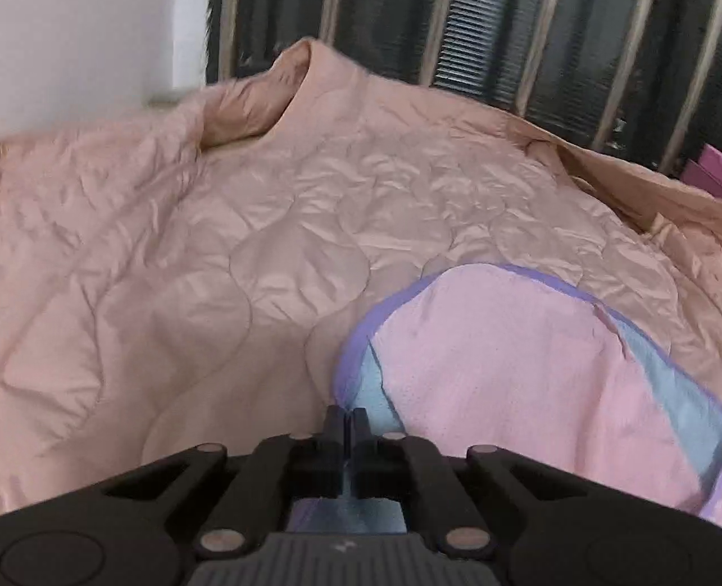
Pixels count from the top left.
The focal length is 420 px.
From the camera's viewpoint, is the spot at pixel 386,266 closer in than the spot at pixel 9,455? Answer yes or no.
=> No
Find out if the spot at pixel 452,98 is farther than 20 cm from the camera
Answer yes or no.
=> Yes
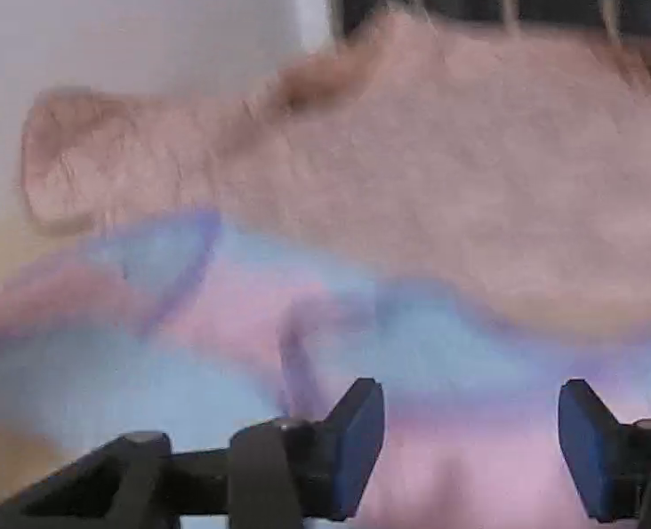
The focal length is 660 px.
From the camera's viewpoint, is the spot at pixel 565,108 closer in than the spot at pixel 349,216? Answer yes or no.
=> No
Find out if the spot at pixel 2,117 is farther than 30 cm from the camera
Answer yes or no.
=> Yes
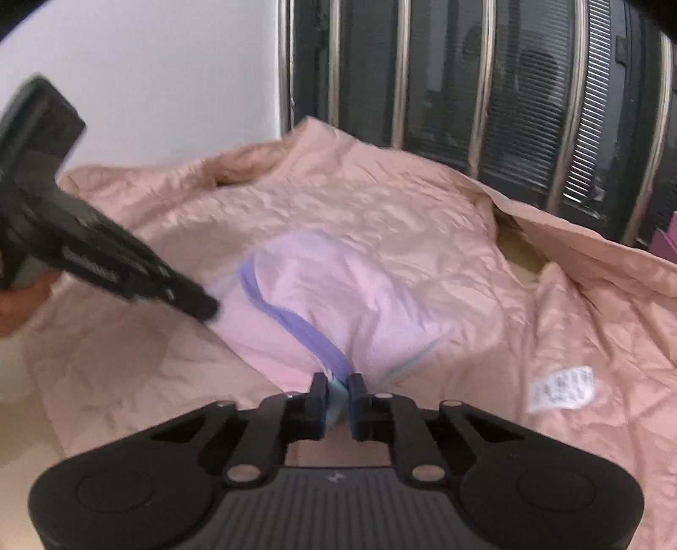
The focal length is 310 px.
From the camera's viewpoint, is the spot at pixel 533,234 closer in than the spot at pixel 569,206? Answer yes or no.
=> Yes
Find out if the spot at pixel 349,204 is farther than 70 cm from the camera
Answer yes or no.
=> No
